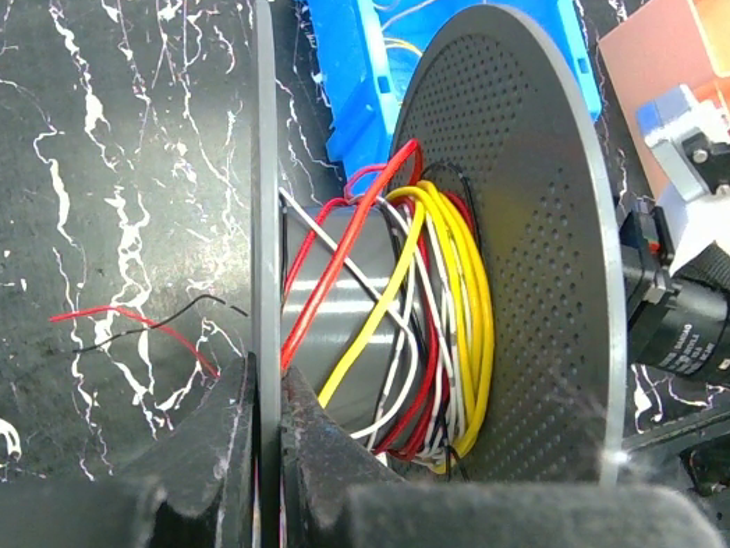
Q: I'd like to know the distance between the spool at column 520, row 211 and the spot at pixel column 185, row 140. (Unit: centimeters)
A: Approximately 34.1 cm.
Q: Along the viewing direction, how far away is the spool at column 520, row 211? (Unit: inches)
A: It's roughly 5.9 in from the lens.
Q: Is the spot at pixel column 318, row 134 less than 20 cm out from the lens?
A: No
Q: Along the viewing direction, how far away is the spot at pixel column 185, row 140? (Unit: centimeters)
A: About 43.6 cm.
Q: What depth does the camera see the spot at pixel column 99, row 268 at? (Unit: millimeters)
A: About 397 mm.
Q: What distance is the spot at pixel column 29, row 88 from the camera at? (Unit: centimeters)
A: 40.4 cm, roughly.
